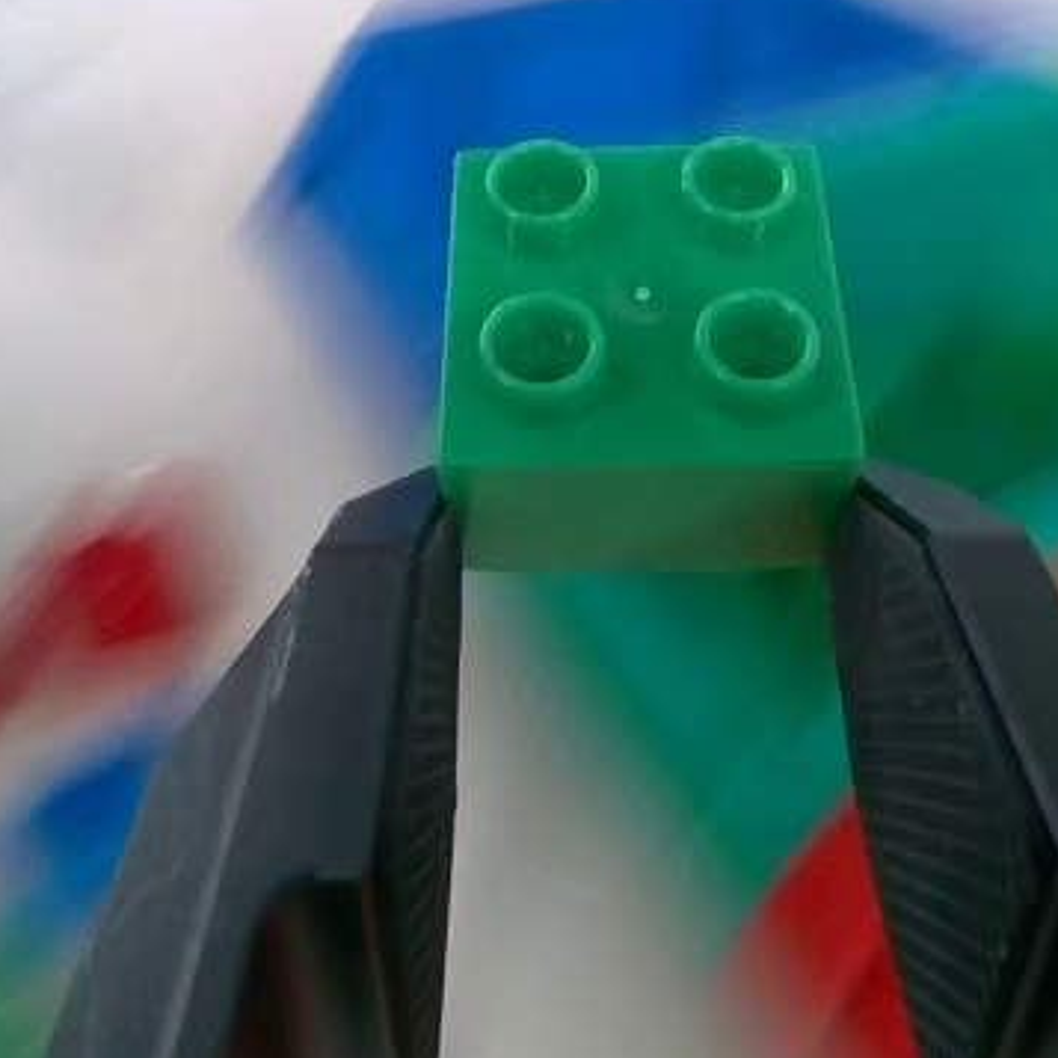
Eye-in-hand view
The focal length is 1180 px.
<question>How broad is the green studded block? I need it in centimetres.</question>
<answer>3.2cm.</answer>
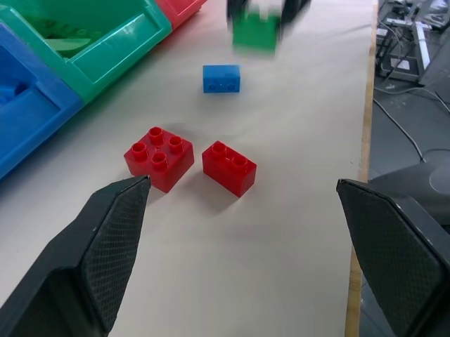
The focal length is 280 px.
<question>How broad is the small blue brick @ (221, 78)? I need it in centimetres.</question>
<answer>3.3cm.</answer>
